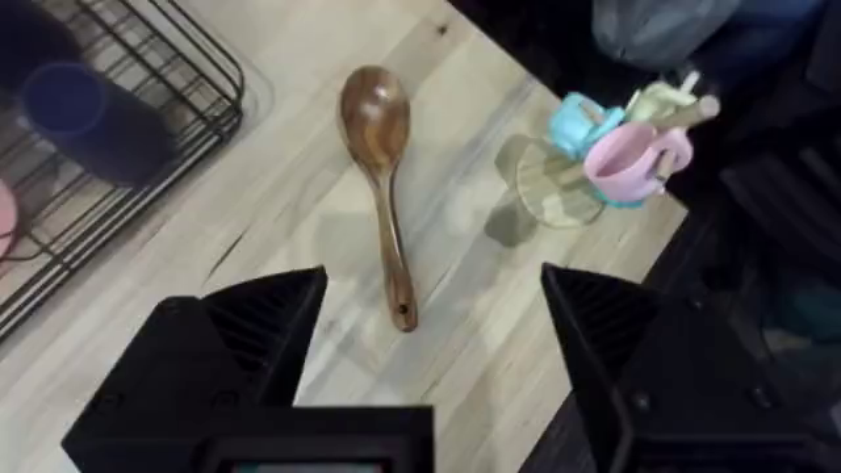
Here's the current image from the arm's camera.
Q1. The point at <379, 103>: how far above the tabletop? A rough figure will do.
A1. 38mm

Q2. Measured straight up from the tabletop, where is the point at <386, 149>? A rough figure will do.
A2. 25mm

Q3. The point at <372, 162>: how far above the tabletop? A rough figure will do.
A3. 20mm

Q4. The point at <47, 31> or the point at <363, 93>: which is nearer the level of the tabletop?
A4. the point at <363, 93>

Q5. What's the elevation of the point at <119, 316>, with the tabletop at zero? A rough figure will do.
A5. 0mm

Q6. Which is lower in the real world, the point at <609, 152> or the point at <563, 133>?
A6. the point at <563, 133>

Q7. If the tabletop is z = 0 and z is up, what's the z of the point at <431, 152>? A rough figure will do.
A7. 0mm

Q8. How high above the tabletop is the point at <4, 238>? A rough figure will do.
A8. 23mm

